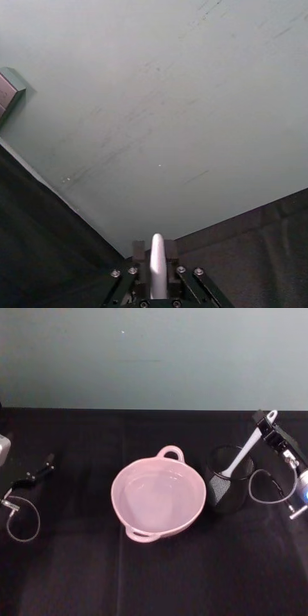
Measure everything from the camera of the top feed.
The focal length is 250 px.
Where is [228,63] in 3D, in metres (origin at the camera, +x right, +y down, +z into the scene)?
(0.169, -0.206, 0.583)

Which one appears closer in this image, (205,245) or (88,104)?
(205,245)

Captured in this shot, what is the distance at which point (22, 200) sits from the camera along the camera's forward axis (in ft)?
2.870

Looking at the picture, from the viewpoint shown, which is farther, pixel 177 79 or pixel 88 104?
pixel 88 104

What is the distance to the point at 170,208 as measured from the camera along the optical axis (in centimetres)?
83.6

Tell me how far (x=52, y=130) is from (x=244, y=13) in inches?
24.54

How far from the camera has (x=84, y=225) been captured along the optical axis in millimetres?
938

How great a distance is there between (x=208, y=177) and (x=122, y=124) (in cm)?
29.2

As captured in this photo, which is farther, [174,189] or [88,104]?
[174,189]

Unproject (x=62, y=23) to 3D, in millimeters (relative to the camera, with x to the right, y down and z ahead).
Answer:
(-234, -335, 629)

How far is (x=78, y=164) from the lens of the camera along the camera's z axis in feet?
2.779

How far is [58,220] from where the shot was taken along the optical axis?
0.908 metres

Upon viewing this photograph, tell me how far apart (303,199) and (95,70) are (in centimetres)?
56.1

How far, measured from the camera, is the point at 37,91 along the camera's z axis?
2.448 feet

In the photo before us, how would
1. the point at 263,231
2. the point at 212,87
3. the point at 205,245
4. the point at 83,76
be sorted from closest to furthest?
the point at 263,231 < the point at 205,245 < the point at 212,87 < the point at 83,76

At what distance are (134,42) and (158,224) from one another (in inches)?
23.16

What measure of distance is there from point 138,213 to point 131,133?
1.004 feet

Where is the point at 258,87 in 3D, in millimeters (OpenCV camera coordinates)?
(239, -152, 593)

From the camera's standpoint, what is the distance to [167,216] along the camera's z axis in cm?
85.6

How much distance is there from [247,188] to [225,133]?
0.181 m

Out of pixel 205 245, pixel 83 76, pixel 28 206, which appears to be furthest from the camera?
pixel 28 206

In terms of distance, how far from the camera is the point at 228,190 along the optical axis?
0.747m

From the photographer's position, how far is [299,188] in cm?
69.0
